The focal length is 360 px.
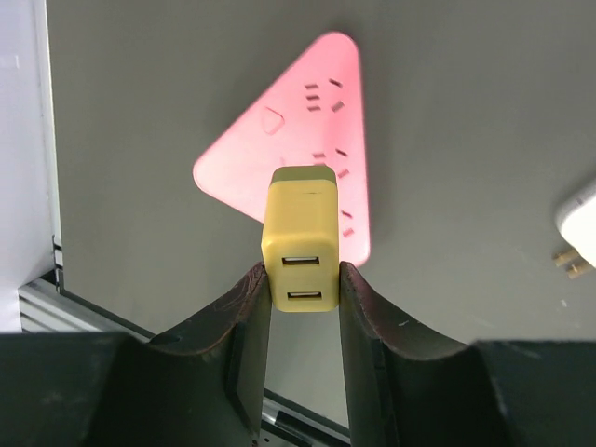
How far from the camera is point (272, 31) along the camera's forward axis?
0.244 metres

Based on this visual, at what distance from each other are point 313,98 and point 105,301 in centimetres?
35.0

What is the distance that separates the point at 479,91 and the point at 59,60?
1.091 feet

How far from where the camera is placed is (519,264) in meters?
0.255

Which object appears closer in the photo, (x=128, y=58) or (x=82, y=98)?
(x=128, y=58)

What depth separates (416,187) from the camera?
25.6 cm

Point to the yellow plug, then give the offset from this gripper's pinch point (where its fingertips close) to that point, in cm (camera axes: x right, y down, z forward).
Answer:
[298, 219], offset (-0.2, -2.1, -2.2)

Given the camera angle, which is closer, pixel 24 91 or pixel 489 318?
pixel 489 318

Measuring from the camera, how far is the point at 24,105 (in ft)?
1.232

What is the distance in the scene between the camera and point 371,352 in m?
0.033

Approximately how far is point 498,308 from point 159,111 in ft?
1.012

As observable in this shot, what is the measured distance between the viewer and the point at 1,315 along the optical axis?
46.2 cm

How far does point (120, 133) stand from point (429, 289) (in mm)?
292

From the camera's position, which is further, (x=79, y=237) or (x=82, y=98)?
(x=79, y=237)

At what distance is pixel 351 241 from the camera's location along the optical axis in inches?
9.96

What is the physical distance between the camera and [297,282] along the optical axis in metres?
0.118

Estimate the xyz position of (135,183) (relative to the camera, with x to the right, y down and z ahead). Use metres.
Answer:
(-0.155, -0.037, 0.335)

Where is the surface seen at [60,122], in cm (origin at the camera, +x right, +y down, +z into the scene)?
(-22.4, -9.4, 33.3)
